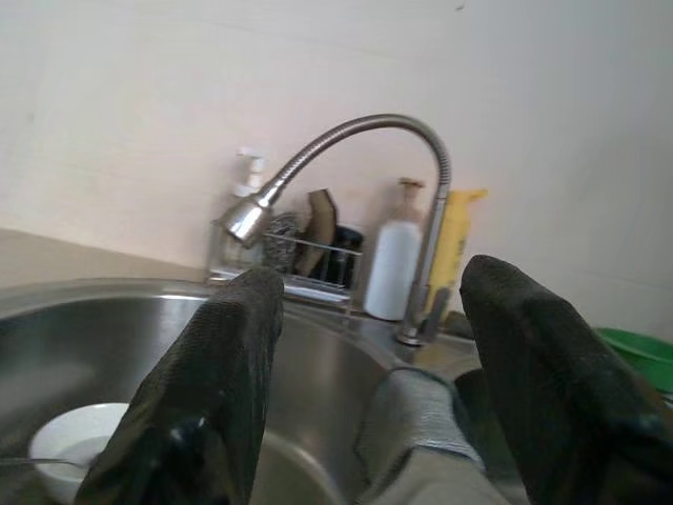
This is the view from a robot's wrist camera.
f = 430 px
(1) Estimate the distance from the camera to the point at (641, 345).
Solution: ~24 inches
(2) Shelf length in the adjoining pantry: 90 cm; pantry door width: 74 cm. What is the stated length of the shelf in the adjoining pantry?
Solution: 90 cm
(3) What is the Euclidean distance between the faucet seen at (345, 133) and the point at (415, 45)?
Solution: ~10 inches
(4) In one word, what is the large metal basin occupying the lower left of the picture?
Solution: Sink
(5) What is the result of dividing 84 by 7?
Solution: It is 12.
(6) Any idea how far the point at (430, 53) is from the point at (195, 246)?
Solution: ~17 inches
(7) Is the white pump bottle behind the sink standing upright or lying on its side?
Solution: The white pump bottle is standing upright.
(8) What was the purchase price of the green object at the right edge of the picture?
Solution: The price of the green object cannot be determined from the photo.
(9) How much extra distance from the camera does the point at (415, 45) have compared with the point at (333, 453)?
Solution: ~5 inches
